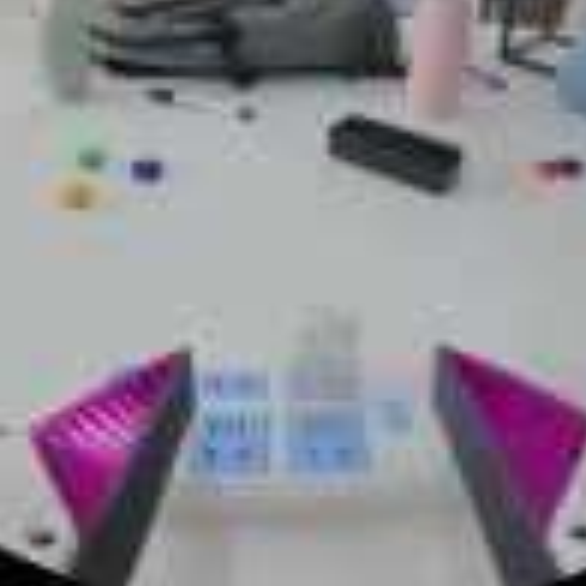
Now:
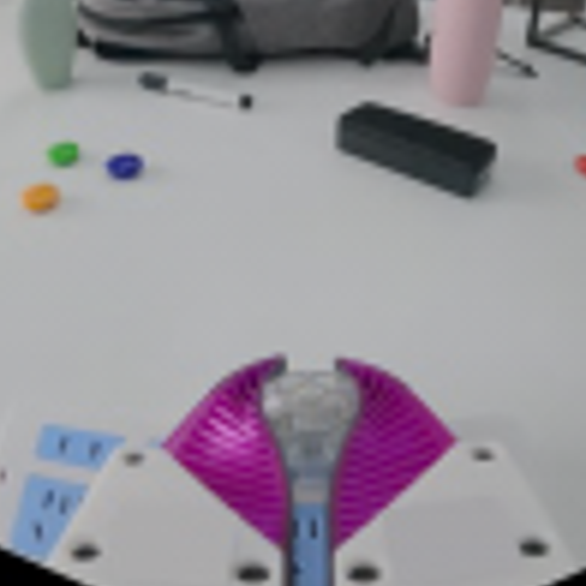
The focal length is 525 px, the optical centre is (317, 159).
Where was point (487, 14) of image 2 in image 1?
[459, 36]
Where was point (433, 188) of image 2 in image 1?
[410, 188]
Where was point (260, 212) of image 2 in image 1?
[264, 206]
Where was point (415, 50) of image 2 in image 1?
[395, 67]
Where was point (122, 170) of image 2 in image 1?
[144, 172]
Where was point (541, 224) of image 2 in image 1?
[501, 216]
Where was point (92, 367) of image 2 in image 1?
[135, 327]
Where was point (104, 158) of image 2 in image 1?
[126, 162]
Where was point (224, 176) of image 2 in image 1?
[232, 177]
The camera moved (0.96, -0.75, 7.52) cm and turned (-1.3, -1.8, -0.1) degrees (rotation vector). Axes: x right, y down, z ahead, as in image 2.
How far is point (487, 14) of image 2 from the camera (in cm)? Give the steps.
Match in image 1: (459, 36)
Lens distortion: too large to triangulate
Depth ≈ 53.3 cm
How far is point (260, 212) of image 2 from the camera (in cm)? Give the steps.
Match in image 1: (264, 206)
Lens distortion: small
With the camera's turn undone = (264, 206) rotated by (1.3, 1.8, 0.1) degrees = (281, 194)
Shift in x = 281 - 260 = 21 px
Pixels from centre = 281 - 317 = -36 px
Depth = (focal length × move right - pixels from centre × move ahead) / shift = (525 × 0.96 - (-36) × 7.52) / 21 = (504 - (-270.72)) / 21 = 774.72 / 21 = 36.9 cm
